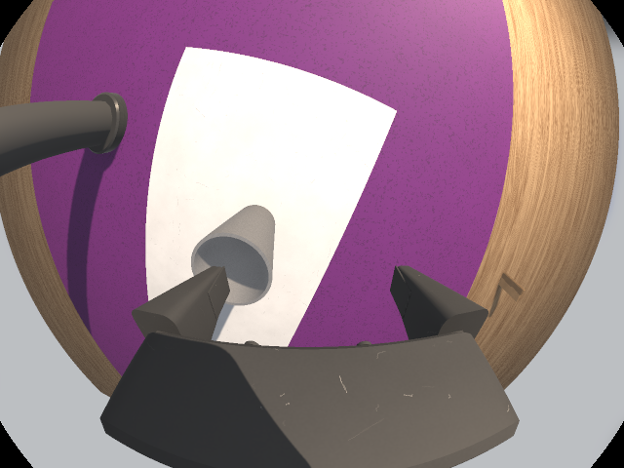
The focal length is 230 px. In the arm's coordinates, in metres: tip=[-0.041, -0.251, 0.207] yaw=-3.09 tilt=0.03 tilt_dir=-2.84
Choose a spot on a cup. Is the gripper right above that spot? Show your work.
Cup: at (240, 253)
Spot straight below the gripper: (306, 201)
Gap right in the picture ~ -0.077 m
Gap up in the picture ~ -0.050 m
Picture right, in the arm's axes = (cos(yaw), sin(yaw)) = (cos(-3.09), sin(-3.09)) = (-0.999, -0.052)
Picture up, in the arm's axes = (-sin(yaw), cos(yaw)) = (0.052, -0.999)
Move = gap right * picture right + gap up * picture up = -0.077 * (-0.999, -0.052) + (-0.050) * (0.052, -0.999) = (0.074, 0.054) m
New position = tip + move = (-0.041, -0.251) + (0.074, 0.054) = (0.033, -0.197) m
Length of the move = sqrt(0.074**2 + 0.054**2) = 0.092 m
Lined up (within 0.02 m)? 0.092 >= 0.02, so no
